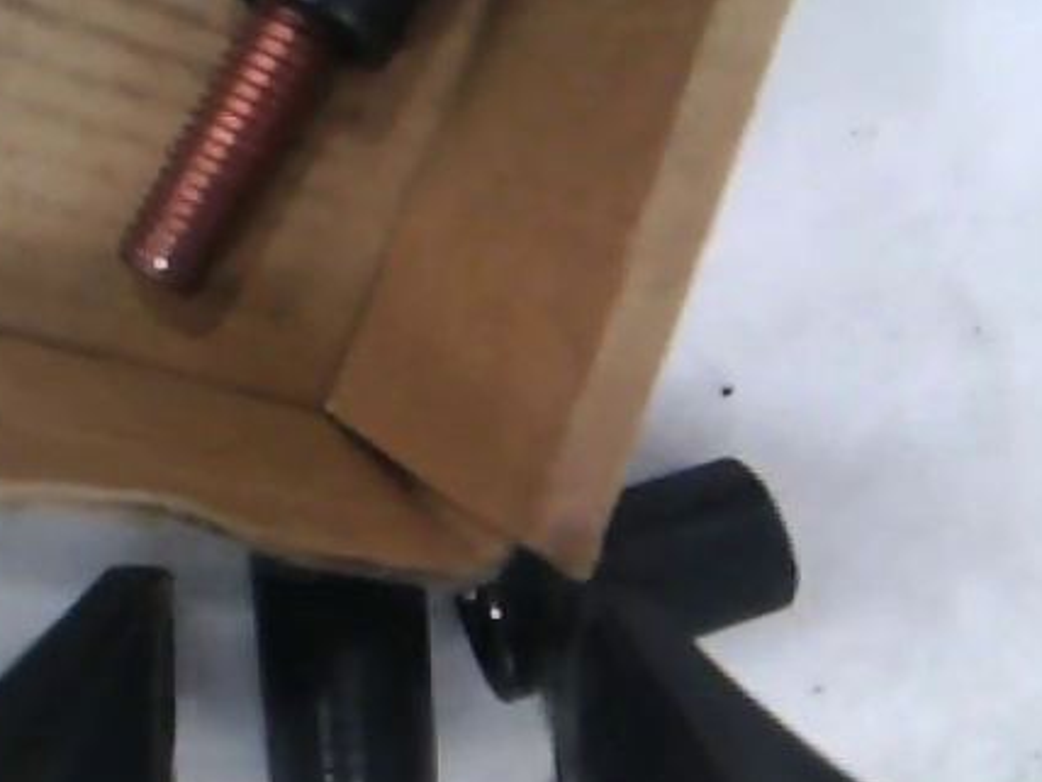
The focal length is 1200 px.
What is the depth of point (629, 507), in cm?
13.0
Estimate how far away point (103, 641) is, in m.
0.099
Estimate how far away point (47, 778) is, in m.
0.086
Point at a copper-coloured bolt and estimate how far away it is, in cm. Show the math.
Pixel: (269, 81)
Edges: (158, 281), (308, 13)
Apparent size = √((308 − 158)² + (281 − 13)²) = 307 px
Actual size ≈ 2.7 cm
Depth = focal length × actual size / apparent size = 1200 × 2.7 / 307 = 10.6 cm
